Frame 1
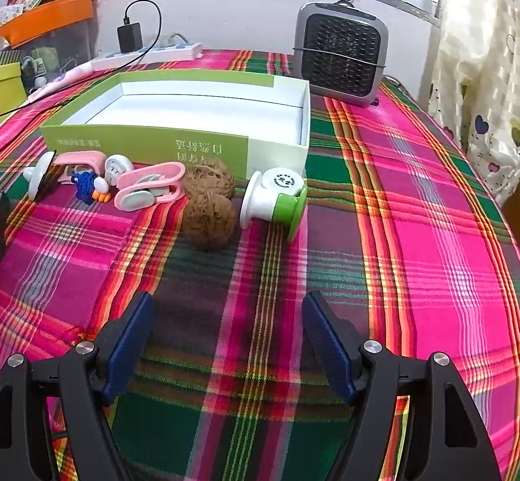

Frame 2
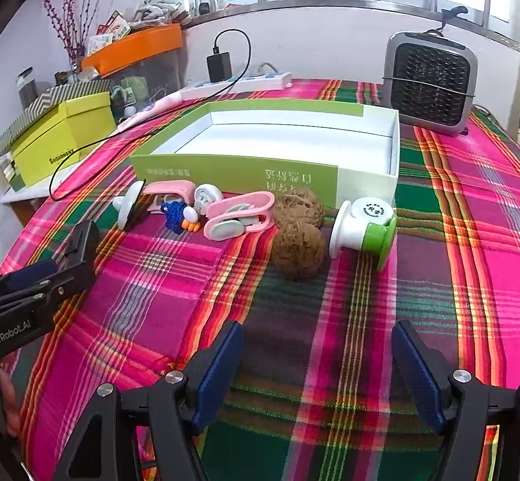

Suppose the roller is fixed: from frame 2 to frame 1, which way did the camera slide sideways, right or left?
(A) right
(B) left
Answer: (A)
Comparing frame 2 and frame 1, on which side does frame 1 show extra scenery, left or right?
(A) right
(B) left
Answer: (A)
